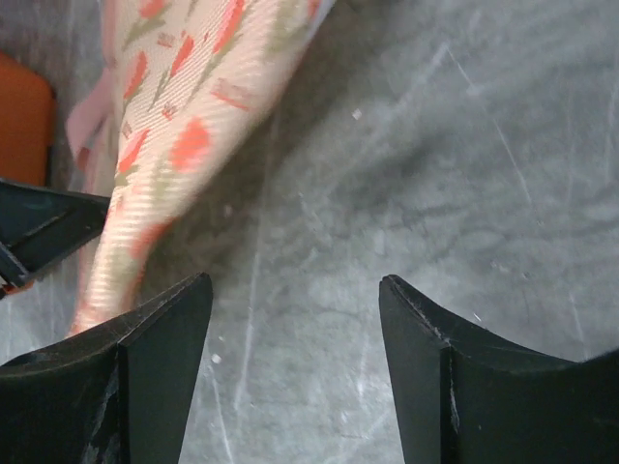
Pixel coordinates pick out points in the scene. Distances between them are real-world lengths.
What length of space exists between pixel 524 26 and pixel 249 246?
164 mm

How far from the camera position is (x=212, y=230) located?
0.26 m

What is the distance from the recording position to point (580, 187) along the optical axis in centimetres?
13.5

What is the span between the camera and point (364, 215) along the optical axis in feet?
0.62

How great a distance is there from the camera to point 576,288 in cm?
13.8

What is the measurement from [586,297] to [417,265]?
0.06m

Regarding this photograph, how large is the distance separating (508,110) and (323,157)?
0.08m

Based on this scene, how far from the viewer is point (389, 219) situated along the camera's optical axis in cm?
18.0

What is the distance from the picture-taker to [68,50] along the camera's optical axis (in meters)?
0.36

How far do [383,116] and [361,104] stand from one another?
1.3 centimetres

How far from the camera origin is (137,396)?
8.6 cm

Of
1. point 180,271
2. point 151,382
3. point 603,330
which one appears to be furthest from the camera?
point 180,271

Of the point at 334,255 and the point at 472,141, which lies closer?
the point at 472,141

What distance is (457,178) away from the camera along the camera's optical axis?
0.527 feet

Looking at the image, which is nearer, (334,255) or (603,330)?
(603,330)

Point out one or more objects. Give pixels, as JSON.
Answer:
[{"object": "bag", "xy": [173, 126]}]

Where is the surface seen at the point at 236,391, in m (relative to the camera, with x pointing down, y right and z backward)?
(0.096, -0.044, -0.253)

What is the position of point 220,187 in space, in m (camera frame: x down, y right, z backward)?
(-0.027, -0.053, -0.249)
